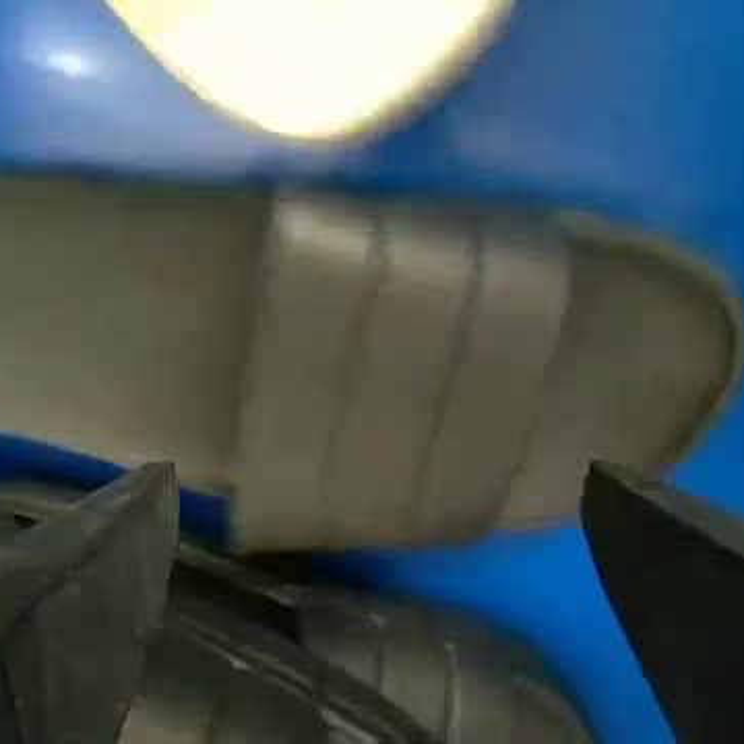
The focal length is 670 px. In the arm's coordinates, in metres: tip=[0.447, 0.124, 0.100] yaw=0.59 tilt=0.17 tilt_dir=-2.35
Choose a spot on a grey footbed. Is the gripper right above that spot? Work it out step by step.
Grey footbed: pixel (457, 668)
Spot straight below the gripper: (413, 314)
Offset right in the image ≈ 0.021 m
Offset up in the image ≈ -0.105 m
Image right, in the arm's axes = (cos(yaw), sin(yaw)) = (cos(0.59), sin(0.59)) = (0.831, 0.556)
Image up, in the arm's axes = (-sin(yaw), cos(yaw)) = (-0.556, 0.831)
Move = offset right × image right + offset up × image up = 0.021 × (0.831, 0.556) + (-0.105) × (-0.556, 0.831) = (0.076, -0.076) m
Goal = tip + move = (0.447, 0.124) + (0.076, -0.076) = (0.523, 0.048) m
Length of the move = √(0.076² + (-0.076)²) = 0.107 m
Lined up (within 0.02 m)? 0.107 ≥ 0.02, so no
